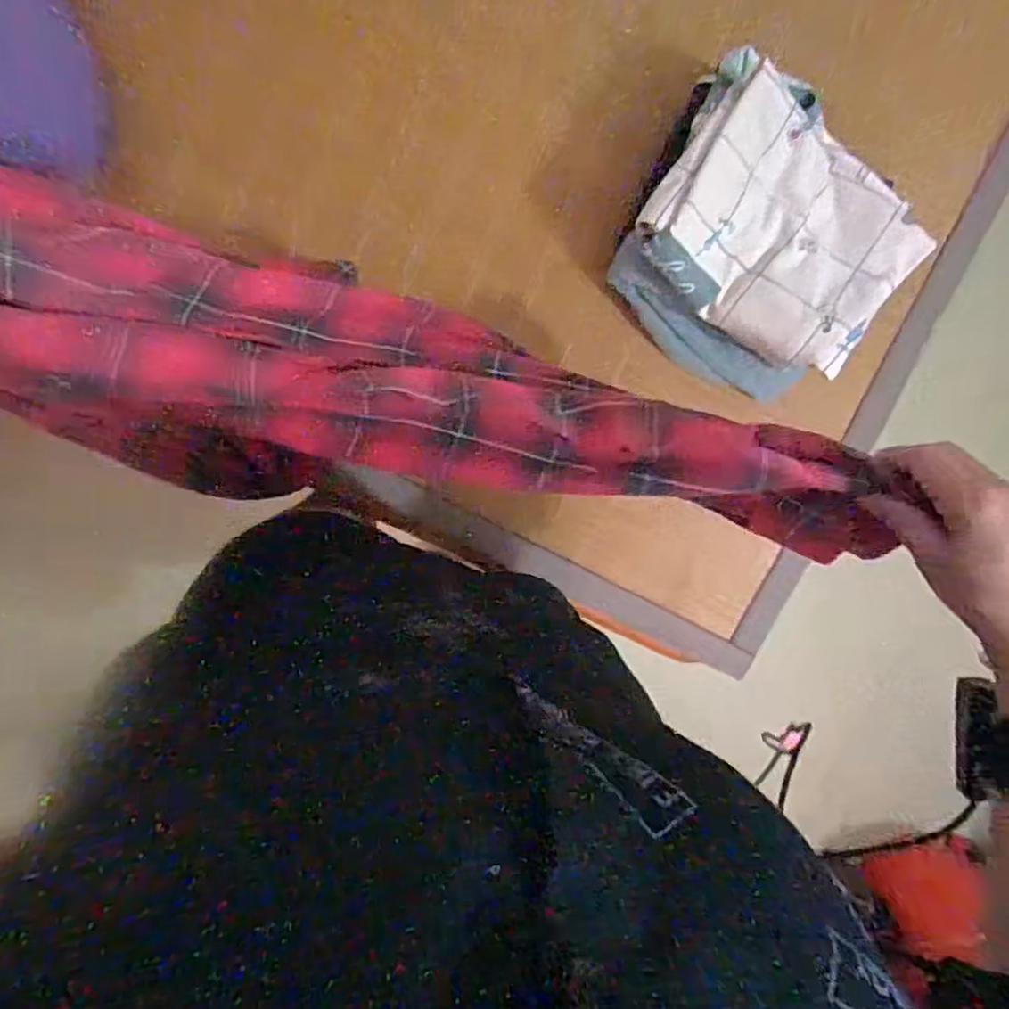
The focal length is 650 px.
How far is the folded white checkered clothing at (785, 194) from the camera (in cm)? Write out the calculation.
Edges: (691, 123), (899, 286)
Actual size ≈ 24.6 cm
Size in the image = √((899 - 691)² + (286 - 123)²) = 264 px
Depth = focal length · actual size / size in the image = 650 · 24.6 / 264 = 60.6 cm
